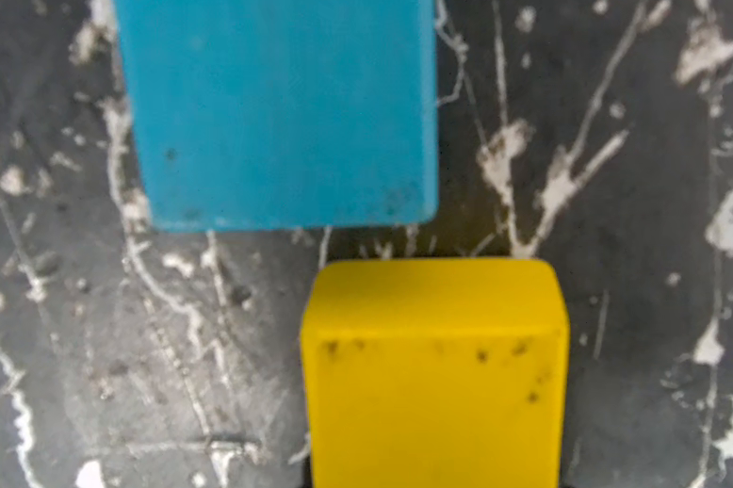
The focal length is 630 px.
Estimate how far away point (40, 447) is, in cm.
8.9
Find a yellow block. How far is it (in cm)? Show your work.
Location: (434, 346)
Opposite edges: (314, 486), (557, 486)
Apparent span = 557 - 314 = 243 px
Actual span ≈ 2.6 cm
Distance = focal length * actual span / apparent span = 630 * 2.6 / 243 = 6.7 cm
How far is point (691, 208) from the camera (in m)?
0.08
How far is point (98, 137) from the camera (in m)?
0.07
